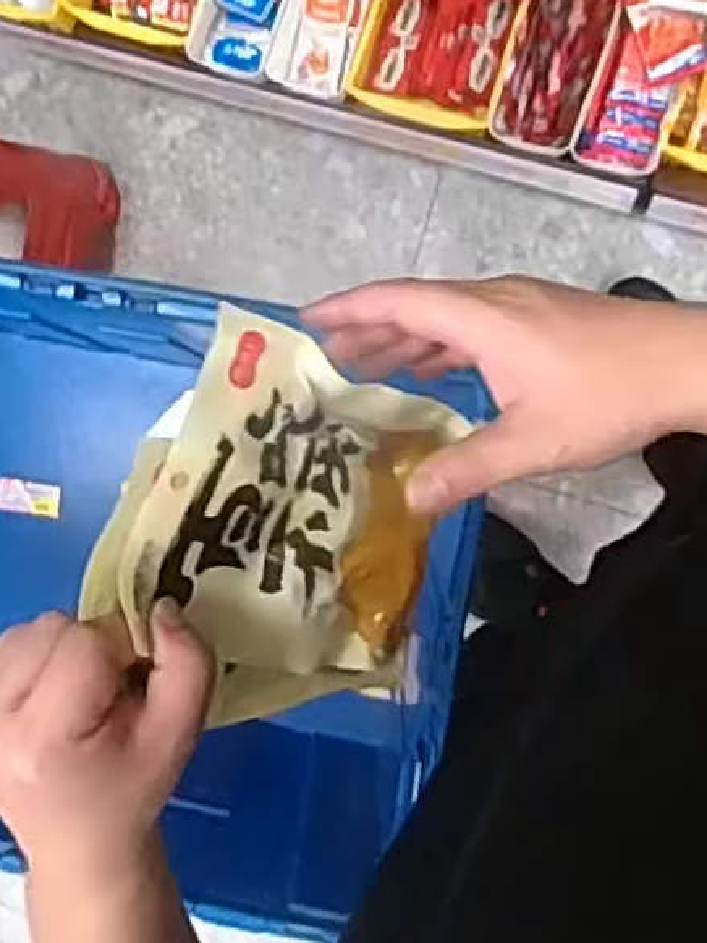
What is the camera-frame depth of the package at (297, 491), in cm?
46.3
